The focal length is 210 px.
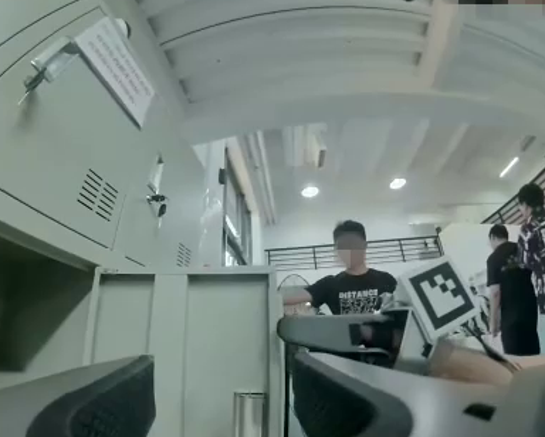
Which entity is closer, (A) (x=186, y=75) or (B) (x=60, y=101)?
(B) (x=60, y=101)

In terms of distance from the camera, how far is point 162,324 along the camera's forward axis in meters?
0.215

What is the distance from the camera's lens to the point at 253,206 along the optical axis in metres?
6.248

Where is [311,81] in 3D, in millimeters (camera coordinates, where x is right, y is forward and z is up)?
(299, 1451, 964)

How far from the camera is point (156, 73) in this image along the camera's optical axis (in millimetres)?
1138

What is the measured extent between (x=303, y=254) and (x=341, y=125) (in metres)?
3.861

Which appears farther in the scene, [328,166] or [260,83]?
[328,166]

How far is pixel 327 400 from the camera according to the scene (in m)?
0.059

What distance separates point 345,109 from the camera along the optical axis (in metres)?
1.475

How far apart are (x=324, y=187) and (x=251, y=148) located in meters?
2.410

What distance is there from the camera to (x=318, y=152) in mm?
5095

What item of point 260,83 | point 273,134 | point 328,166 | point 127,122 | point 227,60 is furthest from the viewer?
point 328,166

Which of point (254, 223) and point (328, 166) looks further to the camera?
point (254, 223)

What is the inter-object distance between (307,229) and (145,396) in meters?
6.974

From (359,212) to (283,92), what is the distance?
19.119 feet

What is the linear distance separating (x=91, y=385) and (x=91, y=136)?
35.8 cm

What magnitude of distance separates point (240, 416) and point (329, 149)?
5.365 metres

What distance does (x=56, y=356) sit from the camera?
0.185 meters

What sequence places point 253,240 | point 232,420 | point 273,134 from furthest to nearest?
point 253,240, point 273,134, point 232,420

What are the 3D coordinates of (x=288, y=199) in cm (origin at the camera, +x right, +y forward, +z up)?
(49.9, 666.9, 58.7)

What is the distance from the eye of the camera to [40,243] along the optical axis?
0.156 m

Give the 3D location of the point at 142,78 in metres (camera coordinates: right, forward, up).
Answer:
(-0.278, 0.407, 0.339)

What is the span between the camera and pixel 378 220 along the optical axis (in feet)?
21.611
